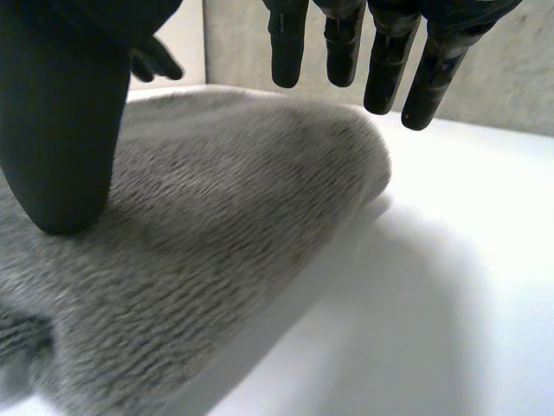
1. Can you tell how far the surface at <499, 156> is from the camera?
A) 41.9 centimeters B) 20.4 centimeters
A
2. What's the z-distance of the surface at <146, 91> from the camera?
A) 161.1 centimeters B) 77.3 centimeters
B
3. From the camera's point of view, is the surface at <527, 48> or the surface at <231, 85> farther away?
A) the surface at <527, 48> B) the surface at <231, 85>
B
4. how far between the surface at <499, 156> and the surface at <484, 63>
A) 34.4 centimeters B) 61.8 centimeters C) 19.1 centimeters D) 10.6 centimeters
C
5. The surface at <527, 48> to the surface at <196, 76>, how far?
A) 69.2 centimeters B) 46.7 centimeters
A
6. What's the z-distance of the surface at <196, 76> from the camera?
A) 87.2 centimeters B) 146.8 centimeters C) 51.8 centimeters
A
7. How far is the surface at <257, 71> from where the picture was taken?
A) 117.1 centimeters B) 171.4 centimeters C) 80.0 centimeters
C
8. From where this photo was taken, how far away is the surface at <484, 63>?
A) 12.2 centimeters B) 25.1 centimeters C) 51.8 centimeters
C
